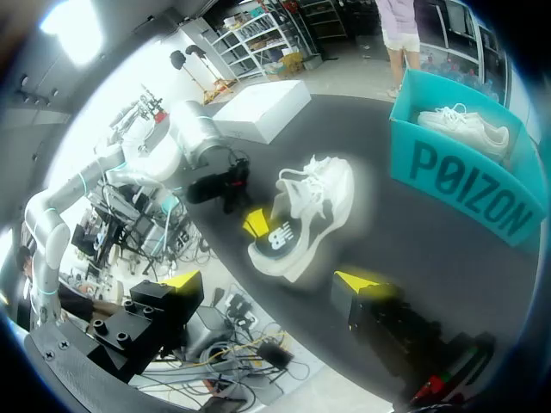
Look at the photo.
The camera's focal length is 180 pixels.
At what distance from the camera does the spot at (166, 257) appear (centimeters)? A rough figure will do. The camera is 179 centimeters from the spot at (166, 257).
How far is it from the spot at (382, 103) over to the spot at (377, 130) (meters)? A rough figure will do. Close to 0.15 meters.
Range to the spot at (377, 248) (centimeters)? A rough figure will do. 29 centimeters or so.
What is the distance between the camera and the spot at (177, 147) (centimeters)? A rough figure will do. Maybe 36 centimeters.
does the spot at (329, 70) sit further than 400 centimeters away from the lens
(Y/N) N
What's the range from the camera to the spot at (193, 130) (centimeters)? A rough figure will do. 32 centimeters from the camera.
